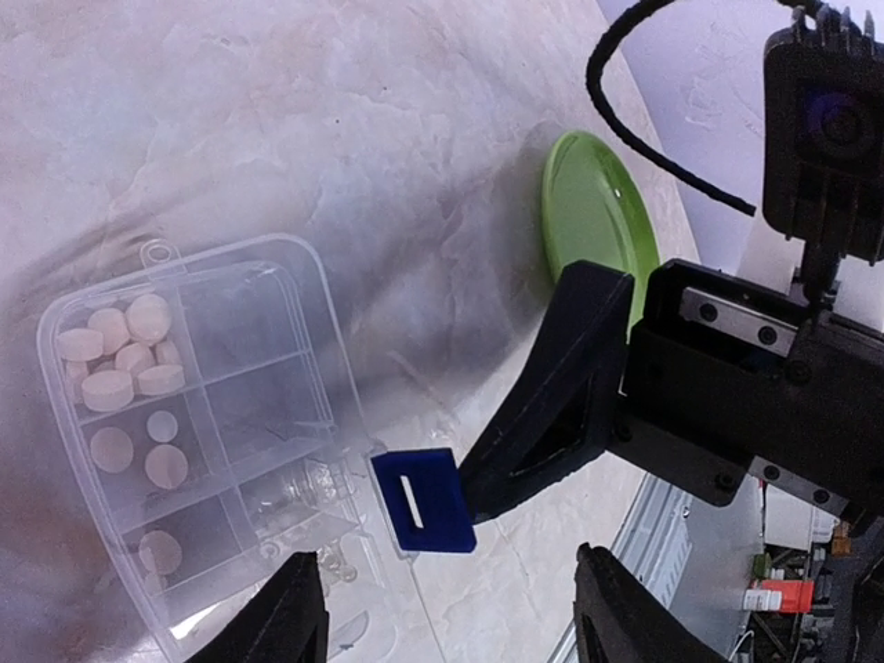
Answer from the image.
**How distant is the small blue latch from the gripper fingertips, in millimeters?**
17 millimetres

